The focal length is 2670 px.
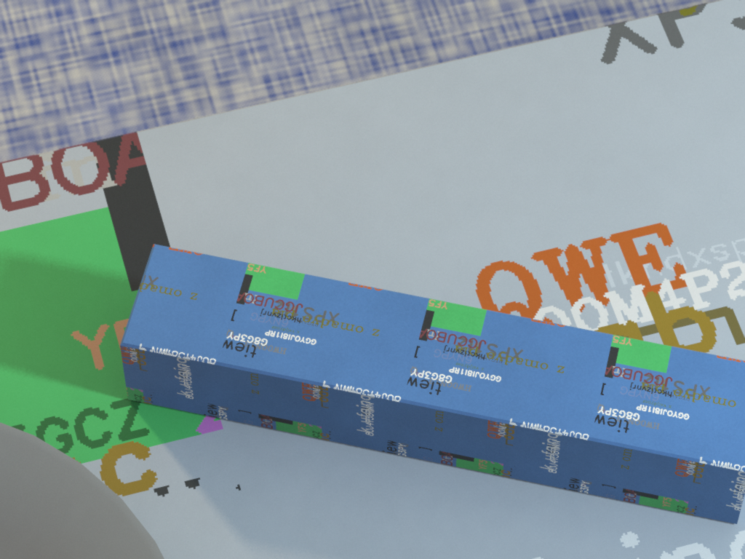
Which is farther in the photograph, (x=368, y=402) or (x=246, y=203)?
(x=246, y=203)

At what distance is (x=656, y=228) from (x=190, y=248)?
16.2 cm

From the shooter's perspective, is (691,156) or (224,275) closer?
(224,275)

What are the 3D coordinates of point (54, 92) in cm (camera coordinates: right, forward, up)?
(-21.5, 180.6, 12.7)

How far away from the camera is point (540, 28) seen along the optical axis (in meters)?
1.84

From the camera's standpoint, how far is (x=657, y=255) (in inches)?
36.45

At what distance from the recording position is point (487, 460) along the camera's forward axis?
2.859 feet

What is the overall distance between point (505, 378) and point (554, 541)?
0.06 metres

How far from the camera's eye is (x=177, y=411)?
0.89 m

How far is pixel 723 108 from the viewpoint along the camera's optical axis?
0.96 meters

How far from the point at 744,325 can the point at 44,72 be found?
98.2cm

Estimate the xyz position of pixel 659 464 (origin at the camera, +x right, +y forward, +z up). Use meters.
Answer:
(0.091, 0.848, -0.058)

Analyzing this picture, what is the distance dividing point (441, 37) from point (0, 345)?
962 millimetres

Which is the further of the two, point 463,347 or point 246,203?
point 246,203

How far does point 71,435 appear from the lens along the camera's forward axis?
887 millimetres

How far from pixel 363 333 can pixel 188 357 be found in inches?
2.24

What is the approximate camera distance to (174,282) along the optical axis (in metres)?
0.88

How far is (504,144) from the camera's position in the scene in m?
0.95

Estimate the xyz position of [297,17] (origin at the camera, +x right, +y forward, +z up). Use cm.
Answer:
(-5.2, 184.2, 18.1)

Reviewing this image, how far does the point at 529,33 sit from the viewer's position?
1.83m

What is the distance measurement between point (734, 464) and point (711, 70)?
186 mm
